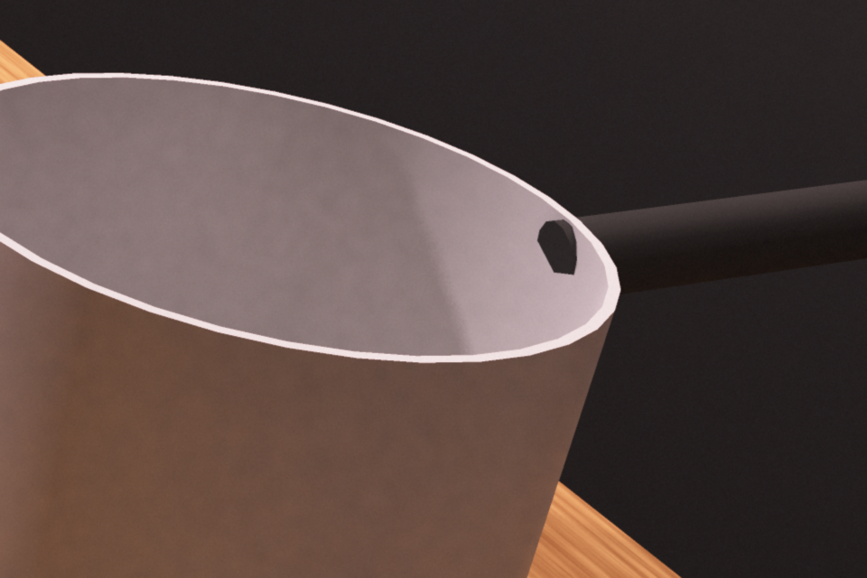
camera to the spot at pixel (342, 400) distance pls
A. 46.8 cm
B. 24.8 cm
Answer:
A.
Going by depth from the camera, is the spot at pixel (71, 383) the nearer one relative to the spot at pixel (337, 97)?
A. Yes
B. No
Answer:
A.
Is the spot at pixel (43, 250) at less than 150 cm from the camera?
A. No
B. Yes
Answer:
B.
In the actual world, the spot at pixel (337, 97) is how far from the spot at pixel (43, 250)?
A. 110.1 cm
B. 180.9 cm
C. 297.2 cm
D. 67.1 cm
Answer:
D.
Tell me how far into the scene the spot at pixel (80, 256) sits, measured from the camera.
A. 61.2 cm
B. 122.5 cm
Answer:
A.
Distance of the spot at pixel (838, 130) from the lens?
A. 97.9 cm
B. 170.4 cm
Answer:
A.
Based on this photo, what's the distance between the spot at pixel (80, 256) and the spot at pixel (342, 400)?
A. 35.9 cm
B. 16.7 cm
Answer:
B.
